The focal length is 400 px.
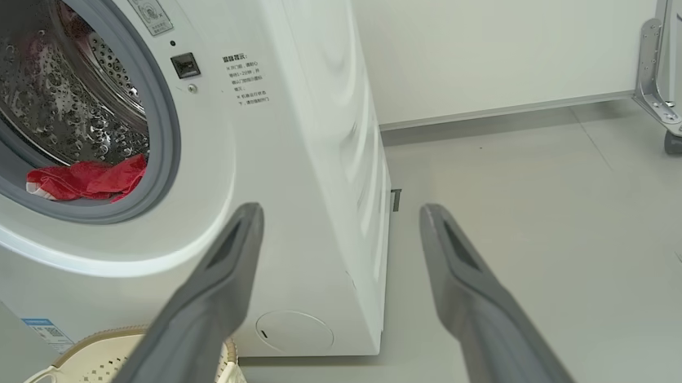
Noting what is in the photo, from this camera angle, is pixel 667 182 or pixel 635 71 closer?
pixel 667 182

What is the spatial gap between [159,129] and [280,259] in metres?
0.188

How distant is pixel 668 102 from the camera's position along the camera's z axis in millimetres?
870

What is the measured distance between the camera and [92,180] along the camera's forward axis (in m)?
0.508

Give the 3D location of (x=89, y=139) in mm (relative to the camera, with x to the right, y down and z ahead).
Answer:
(-378, -77, 581)

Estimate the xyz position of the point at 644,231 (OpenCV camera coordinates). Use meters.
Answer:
(0.486, 0.065, 0.656)

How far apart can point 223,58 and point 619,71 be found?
877 mm

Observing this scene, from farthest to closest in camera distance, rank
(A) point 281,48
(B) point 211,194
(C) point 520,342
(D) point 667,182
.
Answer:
(D) point 667,182 > (B) point 211,194 > (A) point 281,48 > (C) point 520,342

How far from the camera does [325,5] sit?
0.466m

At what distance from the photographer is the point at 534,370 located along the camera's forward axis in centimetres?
6.3

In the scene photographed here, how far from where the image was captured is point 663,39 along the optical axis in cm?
80.0

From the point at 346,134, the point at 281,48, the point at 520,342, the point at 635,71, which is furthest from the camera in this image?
the point at 635,71

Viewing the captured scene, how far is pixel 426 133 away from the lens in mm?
1064

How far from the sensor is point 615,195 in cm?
73.5

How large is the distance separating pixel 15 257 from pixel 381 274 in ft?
1.662

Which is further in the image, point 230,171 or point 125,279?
point 125,279

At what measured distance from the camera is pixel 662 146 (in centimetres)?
81.3

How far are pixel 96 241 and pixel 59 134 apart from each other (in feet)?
0.581

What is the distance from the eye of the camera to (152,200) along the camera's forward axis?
0.439 metres

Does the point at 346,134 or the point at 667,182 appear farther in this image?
the point at 667,182

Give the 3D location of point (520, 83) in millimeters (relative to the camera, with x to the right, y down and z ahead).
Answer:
(396, -238, 894)

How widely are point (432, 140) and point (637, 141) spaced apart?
1.397 feet

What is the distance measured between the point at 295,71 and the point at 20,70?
1.440 ft
